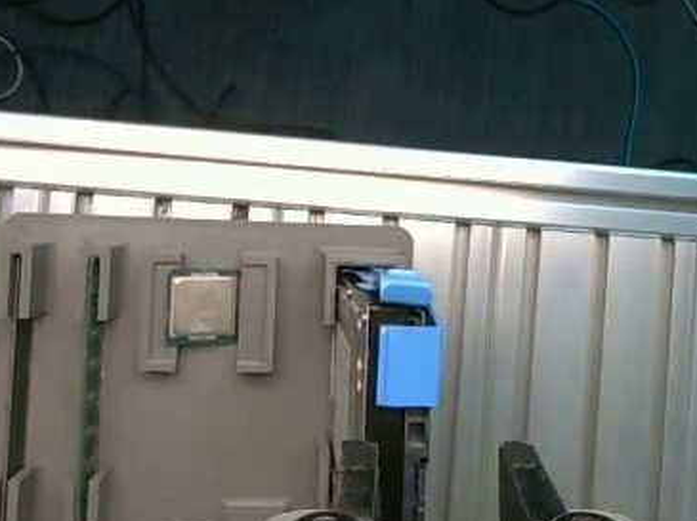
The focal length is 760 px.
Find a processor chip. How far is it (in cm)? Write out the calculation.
Location: (203, 294)
Opposite edges: (202, 271), (202, 342)
Size in pixels = 342 − 271 = 71 px
True size ≈ 3.5 cm
Depth = focal length × true size ÷ size in pixels = 760 × 3.5 ÷ 71 = 37.5 cm
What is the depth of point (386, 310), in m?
0.251
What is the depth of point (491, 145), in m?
1.272
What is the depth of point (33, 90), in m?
1.190
